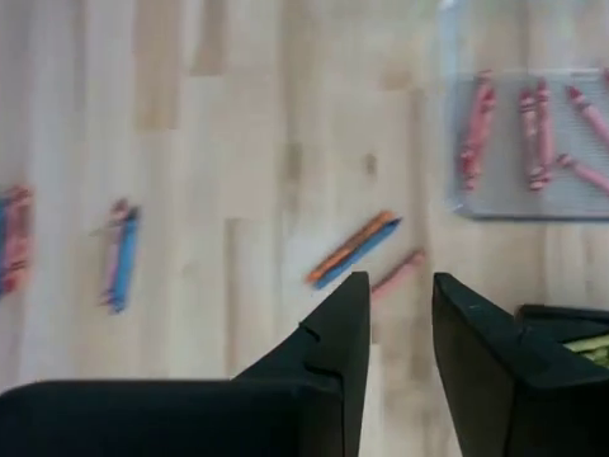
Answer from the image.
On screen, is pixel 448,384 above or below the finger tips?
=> below
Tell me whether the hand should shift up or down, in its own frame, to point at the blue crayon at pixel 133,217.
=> down
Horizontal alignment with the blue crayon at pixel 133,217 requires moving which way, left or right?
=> left
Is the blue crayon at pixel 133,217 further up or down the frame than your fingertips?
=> up
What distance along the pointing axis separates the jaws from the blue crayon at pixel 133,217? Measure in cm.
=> 24.4
